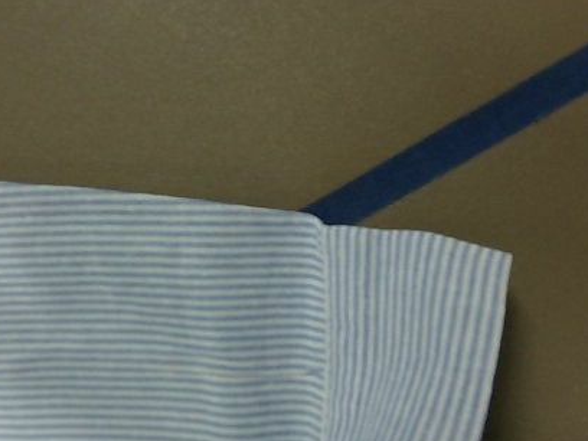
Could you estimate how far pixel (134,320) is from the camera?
16.8 centimeters, roughly.

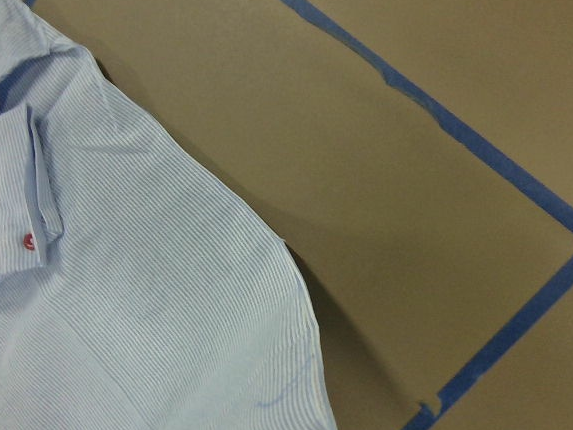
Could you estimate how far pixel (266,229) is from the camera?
28.8 centimeters, roughly.

